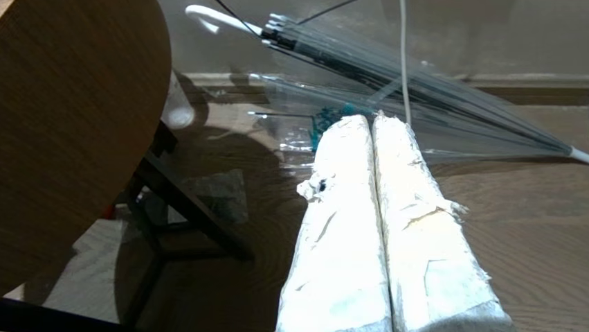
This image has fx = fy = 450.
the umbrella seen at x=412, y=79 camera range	68cm.
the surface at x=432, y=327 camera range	7cm.
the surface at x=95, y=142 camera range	31cm.
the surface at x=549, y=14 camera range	62cm.
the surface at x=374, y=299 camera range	7cm.
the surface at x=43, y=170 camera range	29cm.
